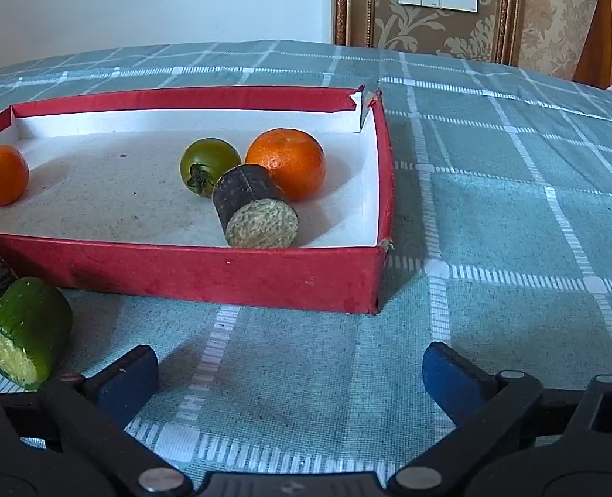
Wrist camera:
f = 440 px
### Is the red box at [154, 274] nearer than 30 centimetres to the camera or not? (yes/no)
Yes

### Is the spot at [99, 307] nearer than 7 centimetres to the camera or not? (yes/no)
No

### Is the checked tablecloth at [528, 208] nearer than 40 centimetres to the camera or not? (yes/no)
Yes

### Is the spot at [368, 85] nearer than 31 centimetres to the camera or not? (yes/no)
No

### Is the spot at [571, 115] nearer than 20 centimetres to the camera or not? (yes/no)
No

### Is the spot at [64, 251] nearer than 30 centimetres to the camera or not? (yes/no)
Yes

